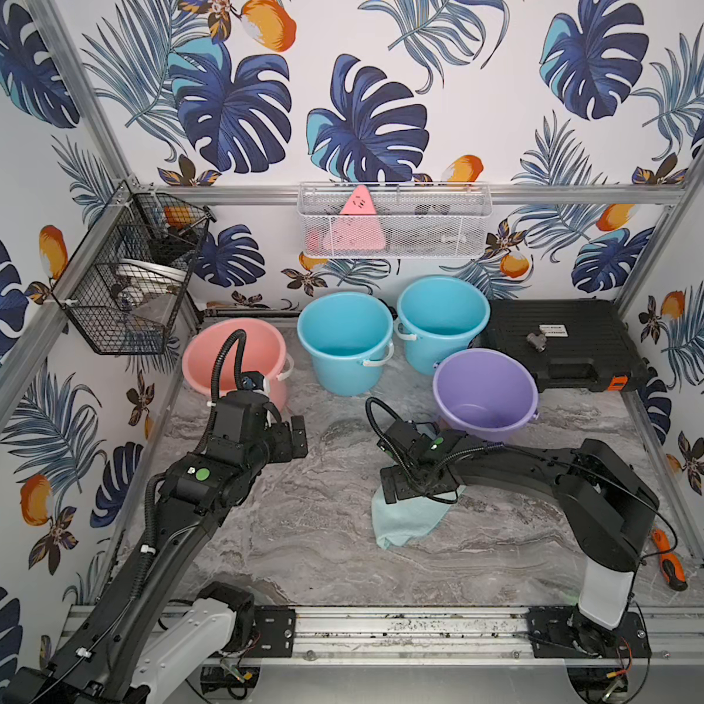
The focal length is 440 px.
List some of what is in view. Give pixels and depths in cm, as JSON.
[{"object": "silver metal pipe fitting", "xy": [539, 341], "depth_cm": 107.5}, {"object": "pink triangle item", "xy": [356, 224], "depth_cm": 94.2}, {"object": "black wire basket", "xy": [121, 294], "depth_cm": 85.0}, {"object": "teal plastic bucket", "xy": [341, 331], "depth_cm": 102.8}]
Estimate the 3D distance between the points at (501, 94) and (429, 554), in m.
0.88
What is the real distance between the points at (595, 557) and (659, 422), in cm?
69.6
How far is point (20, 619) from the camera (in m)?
0.67
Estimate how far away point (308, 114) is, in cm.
83.3
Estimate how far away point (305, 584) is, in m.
0.82
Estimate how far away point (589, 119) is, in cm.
84.5
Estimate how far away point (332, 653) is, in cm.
75.0
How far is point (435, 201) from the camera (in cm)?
94.3
